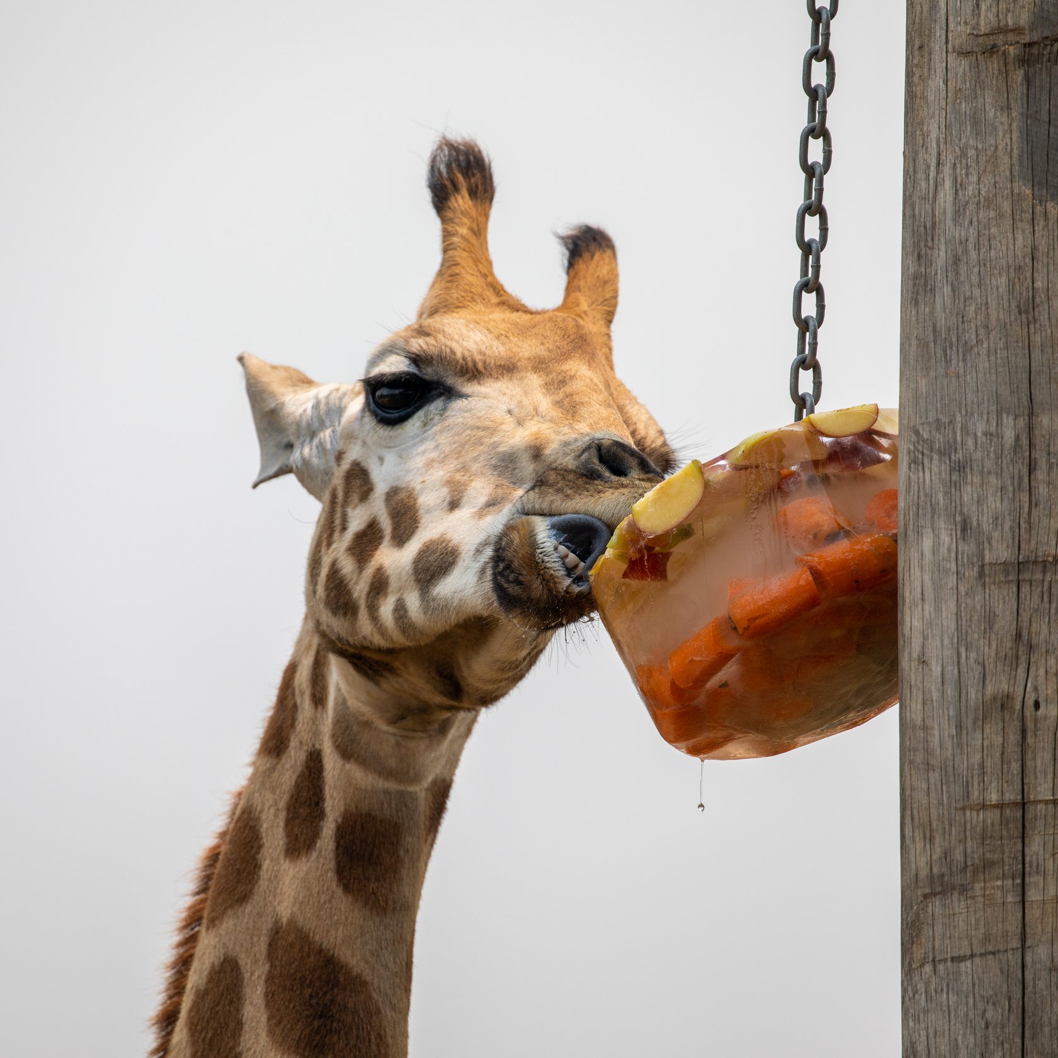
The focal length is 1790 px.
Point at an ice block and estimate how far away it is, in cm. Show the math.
Pixel: (762, 588)
Edge pixels: (676, 747), (866, 404)
Span in pixels = sqrt((866 - 676)^2 + (747 - 404)^2) = 392 px
Actual span ≈ 27.0 cm
Distance from the camera = focal length * actual span / span in pixels = 1790 * 27.0 / 392 = 123.3 cm
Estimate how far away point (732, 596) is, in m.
1.210
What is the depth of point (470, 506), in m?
1.582
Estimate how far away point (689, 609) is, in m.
1.231
